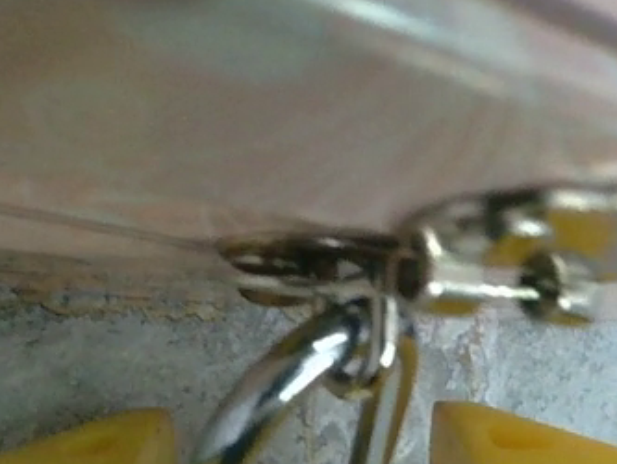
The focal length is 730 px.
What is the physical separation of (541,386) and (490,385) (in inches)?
0.59

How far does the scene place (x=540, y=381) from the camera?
0.486 feet

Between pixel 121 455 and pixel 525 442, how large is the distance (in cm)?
4.3

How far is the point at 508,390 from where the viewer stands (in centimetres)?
14.2

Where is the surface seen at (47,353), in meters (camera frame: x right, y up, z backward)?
(-0.034, -0.016, -0.094)

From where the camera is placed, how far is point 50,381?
0.308 ft

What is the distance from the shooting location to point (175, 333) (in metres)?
0.105

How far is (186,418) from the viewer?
104mm

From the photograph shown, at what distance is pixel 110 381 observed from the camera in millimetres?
98

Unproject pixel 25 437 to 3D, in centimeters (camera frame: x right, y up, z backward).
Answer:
(-3.5, -2.5, -9.1)

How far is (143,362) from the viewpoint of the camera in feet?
0.333

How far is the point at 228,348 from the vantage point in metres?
0.109

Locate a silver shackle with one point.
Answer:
(239, 420)
